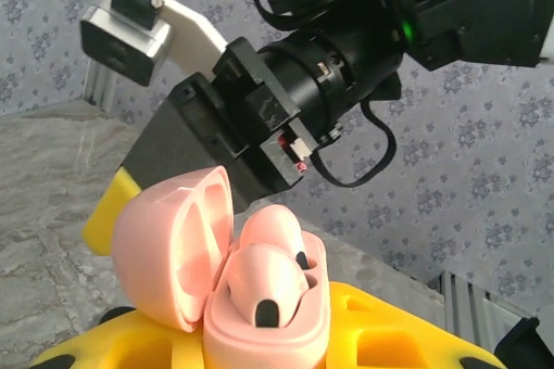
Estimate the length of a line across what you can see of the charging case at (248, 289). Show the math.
Physical size ≈ 3.3 cm
Edges: (124, 289), (328, 289)
Apparent size = 328 - 124 = 204 px
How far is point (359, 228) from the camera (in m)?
0.754
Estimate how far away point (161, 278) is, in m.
0.060
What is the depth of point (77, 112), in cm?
75.2
